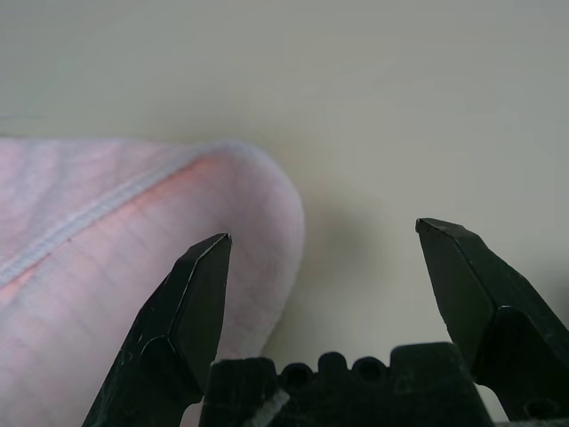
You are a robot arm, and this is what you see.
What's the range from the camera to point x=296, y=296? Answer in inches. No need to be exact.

7

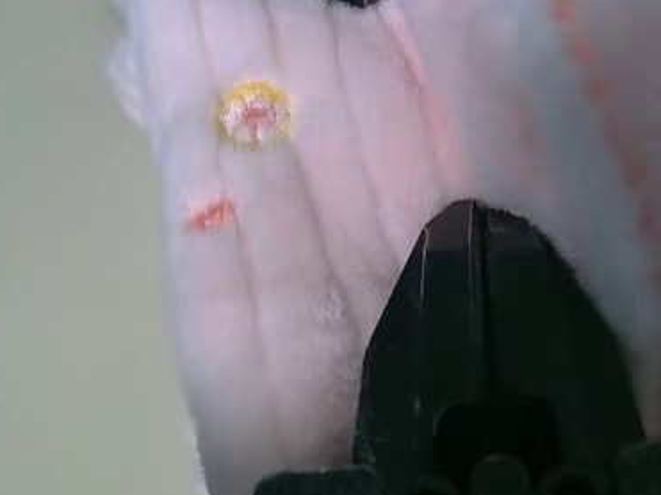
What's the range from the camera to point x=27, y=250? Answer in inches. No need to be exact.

7

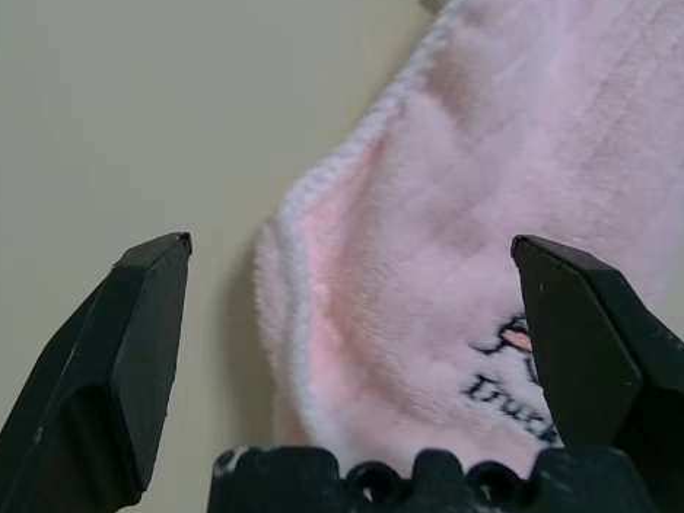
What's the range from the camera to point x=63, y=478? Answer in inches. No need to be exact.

3

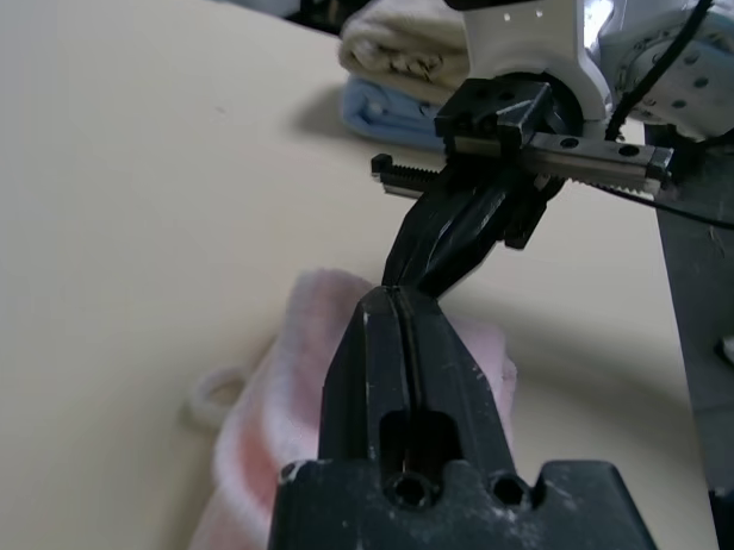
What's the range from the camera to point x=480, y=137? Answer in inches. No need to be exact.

8

